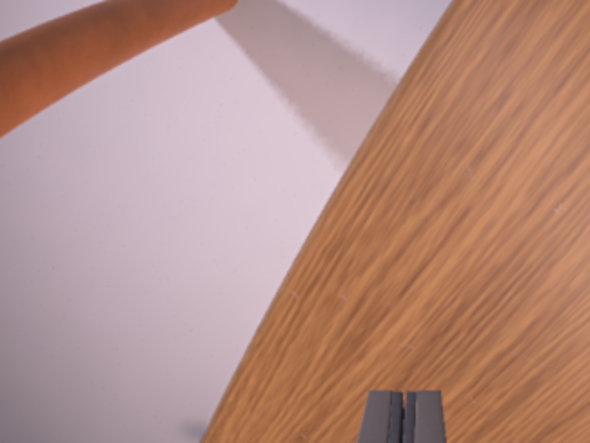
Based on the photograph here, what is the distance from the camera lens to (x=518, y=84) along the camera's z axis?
147 millimetres

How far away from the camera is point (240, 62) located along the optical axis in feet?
3.38

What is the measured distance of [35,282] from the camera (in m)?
1.58

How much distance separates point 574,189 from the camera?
0.16 metres

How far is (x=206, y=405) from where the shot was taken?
1.66 metres

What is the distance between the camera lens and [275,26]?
97.3 centimetres
